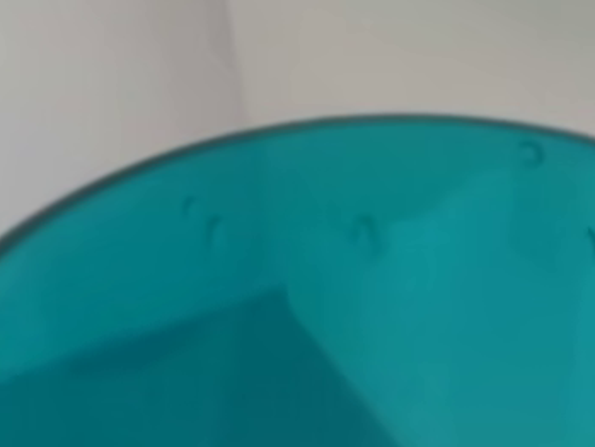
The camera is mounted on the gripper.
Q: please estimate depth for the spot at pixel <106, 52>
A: The estimated depth of the spot at pixel <106, 52> from the camera is 62.0 centimetres.
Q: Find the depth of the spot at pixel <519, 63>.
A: Along the camera's viewing axis, the spot at pixel <519, 63> is 34.6 centimetres out.
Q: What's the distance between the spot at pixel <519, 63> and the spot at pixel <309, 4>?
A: A string stretched from the spot at pixel <519, 63> to the spot at pixel <309, 4> would measure 18.0 centimetres.
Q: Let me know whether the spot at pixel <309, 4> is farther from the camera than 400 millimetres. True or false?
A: True.
